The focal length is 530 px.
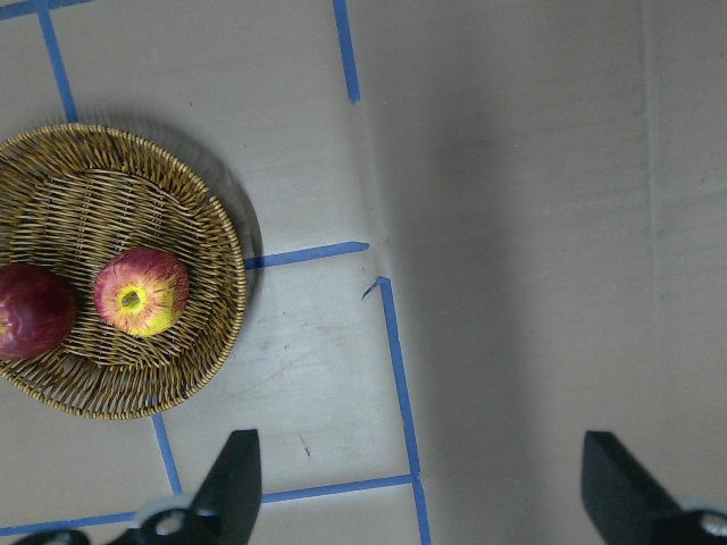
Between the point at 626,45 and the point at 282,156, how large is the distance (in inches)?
11.62

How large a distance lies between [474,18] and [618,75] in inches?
5.01

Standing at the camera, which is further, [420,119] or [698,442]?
[698,442]

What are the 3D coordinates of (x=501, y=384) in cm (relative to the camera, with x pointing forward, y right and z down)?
(48.8, 12.3, 10.5)

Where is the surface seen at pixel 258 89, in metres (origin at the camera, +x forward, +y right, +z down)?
(0.433, -0.091, -0.150)

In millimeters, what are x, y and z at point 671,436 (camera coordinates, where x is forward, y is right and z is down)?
(498, 288, 157)

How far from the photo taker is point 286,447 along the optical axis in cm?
50.3

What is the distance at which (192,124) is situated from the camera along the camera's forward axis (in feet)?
1.443

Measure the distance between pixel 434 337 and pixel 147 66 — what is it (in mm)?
336

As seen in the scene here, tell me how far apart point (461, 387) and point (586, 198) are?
202mm

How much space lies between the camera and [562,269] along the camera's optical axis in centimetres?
46.4

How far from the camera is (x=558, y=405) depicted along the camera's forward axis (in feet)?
1.615

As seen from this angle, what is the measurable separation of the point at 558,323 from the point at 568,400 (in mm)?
77

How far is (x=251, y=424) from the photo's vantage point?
498 millimetres

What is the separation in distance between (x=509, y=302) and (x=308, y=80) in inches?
10.17

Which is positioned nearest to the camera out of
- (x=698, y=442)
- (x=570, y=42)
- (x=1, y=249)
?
(x=570, y=42)

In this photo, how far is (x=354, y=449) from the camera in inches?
19.80

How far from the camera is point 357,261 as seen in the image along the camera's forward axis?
464mm

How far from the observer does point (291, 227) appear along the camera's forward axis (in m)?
0.458

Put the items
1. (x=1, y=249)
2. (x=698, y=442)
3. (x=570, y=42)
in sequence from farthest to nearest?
(x=698, y=442), (x=1, y=249), (x=570, y=42)

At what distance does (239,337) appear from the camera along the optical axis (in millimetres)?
480

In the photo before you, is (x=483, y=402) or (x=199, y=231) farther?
(x=483, y=402)
